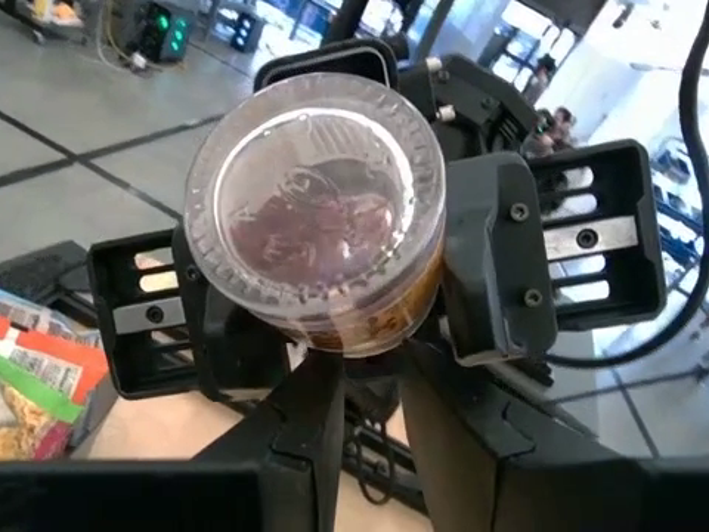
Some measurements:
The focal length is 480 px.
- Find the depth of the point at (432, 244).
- around 2.8 in
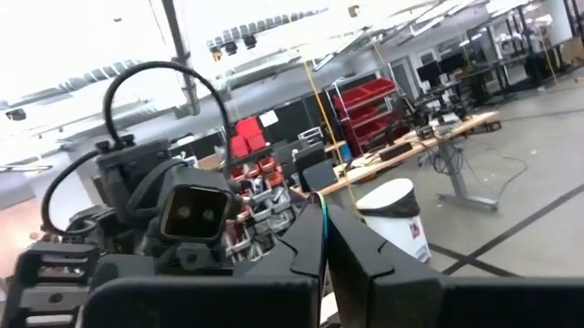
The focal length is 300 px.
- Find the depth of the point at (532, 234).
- around 79.0 in
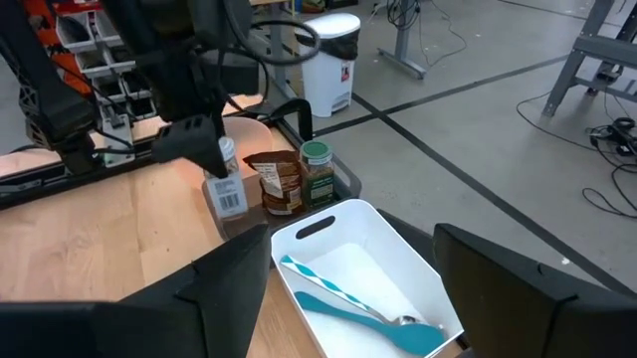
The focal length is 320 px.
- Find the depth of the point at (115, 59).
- around 74.0 in
